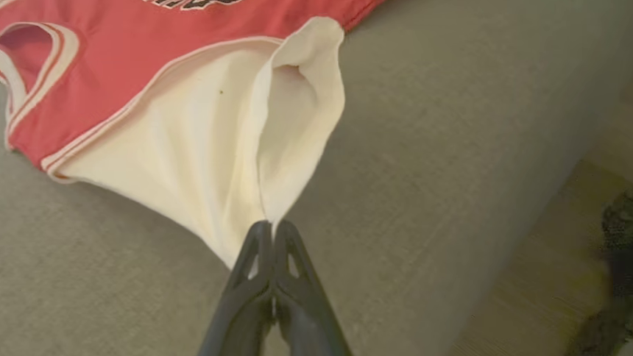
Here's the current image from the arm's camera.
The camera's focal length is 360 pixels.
Operator: Give the depth of pixel (582, 112) relative to the camera. (Unit: cm) Answer in a sentence.
Robot: By my estimate, pixel (582, 112) is 25.9 cm from the camera.
Operator: Give the depth of pixel (356, 298) relative to the camera. (Unit: cm) Answer in a sentence.
Robot: By my estimate, pixel (356, 298) is 17.4 cm from the camera.
Operator: Give the depth of pixel (609, 32) relative to the camera. (Unit: cm) Answer in a sentence.
Robot: By my estimate, pixel (609, 32) is 29.5 cm from the camera.
Operator: Give the depth of pixel (491, 233) relative to the camera. (Unit: cm) Answer in a sentence.
Robot: By my estimate, pixel (491, 233) is 20.4 cm from the camera.
Operator: Give the depth of pixel (592, 59) relative to the camera. (Unit: cm) Answer in a sentence.
Robot: By my estimate, pixel (592, 59) is 28.0 cm from the camera.
Operator: Give the depth of pixel (625, 225) relative to the camera. (Unit: cm) Answer in a sentence.
Robot: By my estimate, pixel (625, 225) is 45.7 cm from the camera.
